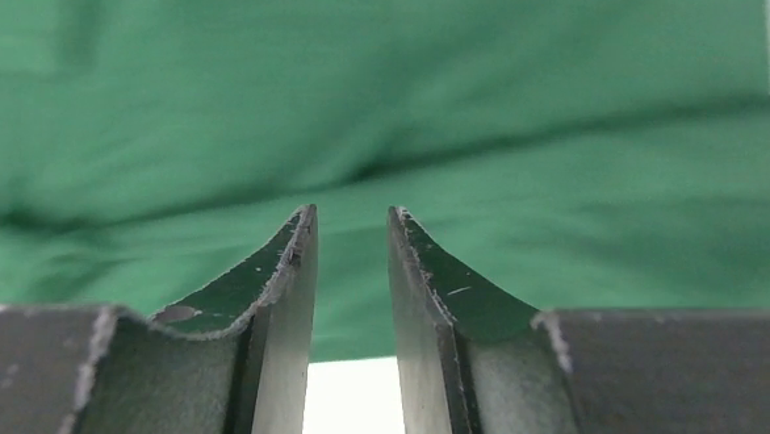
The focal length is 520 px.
> How far off is the green t-shirt located at (350,33) from the hand's fingertips, in centimeters? Just the number.
13.9
